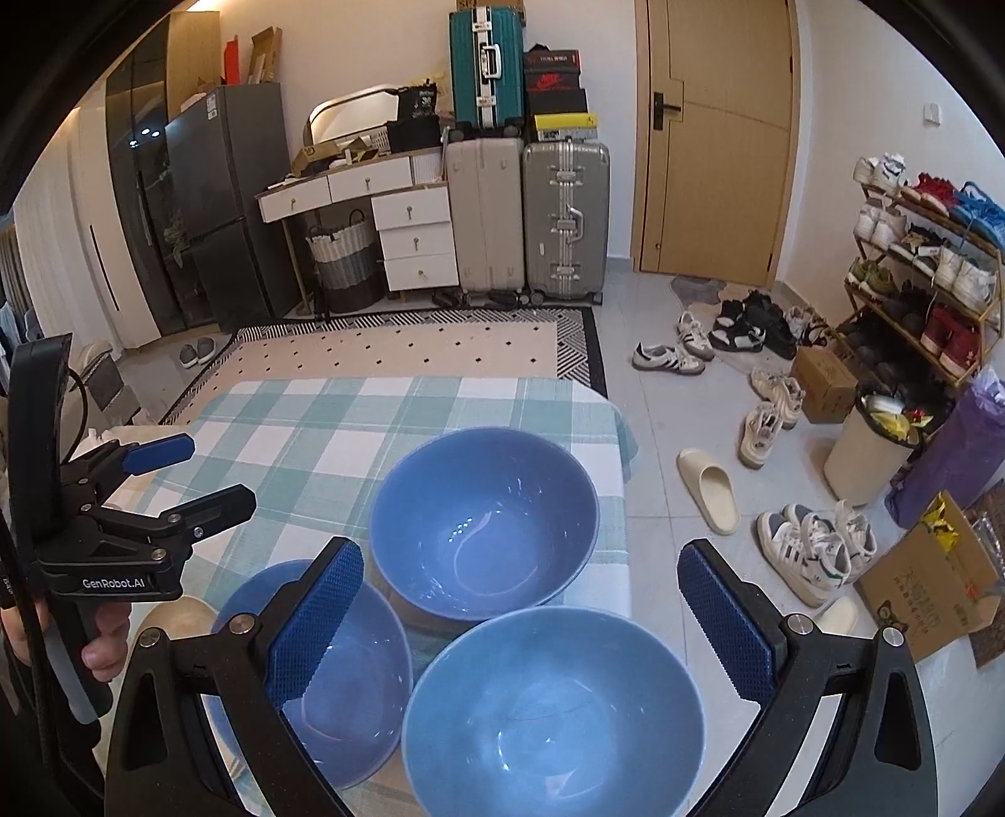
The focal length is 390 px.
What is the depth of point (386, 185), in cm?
148.5
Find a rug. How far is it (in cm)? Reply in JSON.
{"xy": [546, 341], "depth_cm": 163.4}
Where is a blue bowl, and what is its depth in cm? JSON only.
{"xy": [483, 523], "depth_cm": 38.7}
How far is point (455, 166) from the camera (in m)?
1.421
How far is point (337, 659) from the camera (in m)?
0.283
